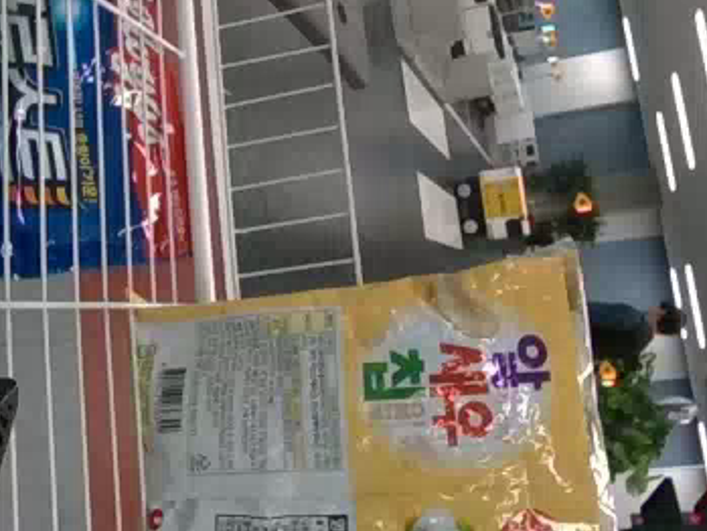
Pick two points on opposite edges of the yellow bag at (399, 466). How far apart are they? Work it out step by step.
True size: about 21.6 cm
Edges: (146, 478), (604, 458)
Size in the image = sqrt((604 - 146)^2 + (478 - 458)^2) = 458 px
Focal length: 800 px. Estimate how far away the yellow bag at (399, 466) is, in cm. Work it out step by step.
Depth = focal length * true size / size in the image = 800 * 21.6 / 458 = 37.7 cm
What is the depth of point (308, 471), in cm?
36.5
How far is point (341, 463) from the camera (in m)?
0.364
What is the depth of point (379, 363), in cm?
37.2
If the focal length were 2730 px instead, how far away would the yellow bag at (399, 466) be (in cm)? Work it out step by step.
Depth = focal length * true size / size in the image = 2730 * 21.6 / 458 = 128.8 cm
